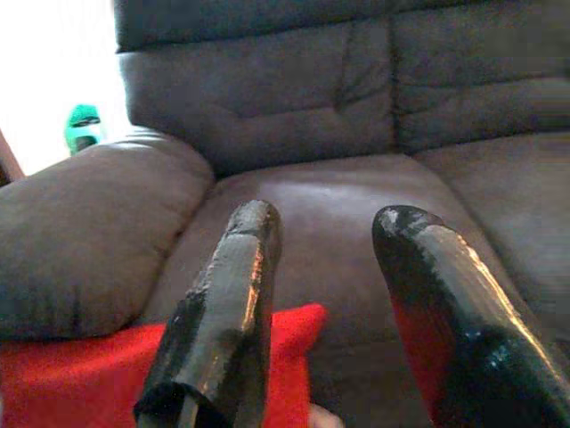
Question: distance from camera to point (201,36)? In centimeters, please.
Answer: About 85cm from the camera.

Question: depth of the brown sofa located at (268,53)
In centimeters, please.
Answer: Somewhere near 83cm.

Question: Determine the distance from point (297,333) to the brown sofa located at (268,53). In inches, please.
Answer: I'd say 27in.

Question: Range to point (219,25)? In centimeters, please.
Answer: 83cm or so.

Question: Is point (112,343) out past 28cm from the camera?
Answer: Yes.

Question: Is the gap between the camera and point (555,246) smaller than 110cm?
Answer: Yes.

